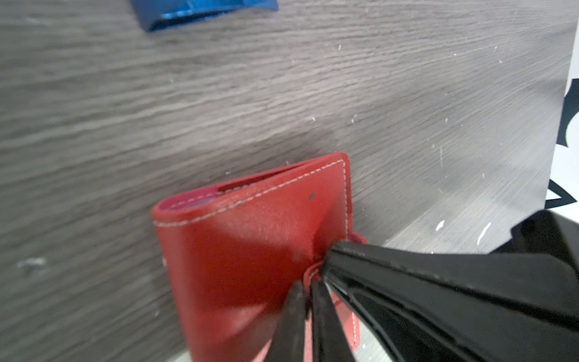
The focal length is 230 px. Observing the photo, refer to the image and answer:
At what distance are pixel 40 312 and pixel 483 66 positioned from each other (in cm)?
26.4

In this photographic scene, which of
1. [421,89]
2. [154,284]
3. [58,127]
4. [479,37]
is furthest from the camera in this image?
[479,37]

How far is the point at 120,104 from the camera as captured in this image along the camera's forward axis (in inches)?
2.50

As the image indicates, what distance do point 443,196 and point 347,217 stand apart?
120 mm

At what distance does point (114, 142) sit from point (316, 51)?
7.3 cm

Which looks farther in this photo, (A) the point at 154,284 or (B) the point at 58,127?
(A) the point at 154,284

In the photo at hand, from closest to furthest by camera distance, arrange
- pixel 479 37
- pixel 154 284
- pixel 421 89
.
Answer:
1. pixel 154 284
2. pixel 421 89
3. pixel 479 37

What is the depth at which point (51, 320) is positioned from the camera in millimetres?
68

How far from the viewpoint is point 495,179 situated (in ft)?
0.747

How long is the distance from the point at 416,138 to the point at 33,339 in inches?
6.84

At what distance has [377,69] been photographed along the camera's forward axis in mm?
108

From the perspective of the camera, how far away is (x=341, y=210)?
97mm

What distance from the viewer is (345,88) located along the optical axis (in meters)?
0.100

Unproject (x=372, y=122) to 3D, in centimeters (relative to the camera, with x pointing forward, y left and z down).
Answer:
(11.4, -4.3, -2.8)

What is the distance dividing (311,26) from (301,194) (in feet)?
0.196

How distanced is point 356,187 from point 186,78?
0.089m

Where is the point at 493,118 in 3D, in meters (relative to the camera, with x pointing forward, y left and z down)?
(0.196, -0.185, -0.053)

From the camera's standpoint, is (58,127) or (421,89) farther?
(421,89)

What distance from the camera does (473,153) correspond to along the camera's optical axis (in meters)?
0.187

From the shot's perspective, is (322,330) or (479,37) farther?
(479,37)

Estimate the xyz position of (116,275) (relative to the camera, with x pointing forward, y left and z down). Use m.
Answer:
(0.074, 0.051, 0.026)

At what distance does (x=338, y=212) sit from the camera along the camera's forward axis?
0.315 feet

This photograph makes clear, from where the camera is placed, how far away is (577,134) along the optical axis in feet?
1.270
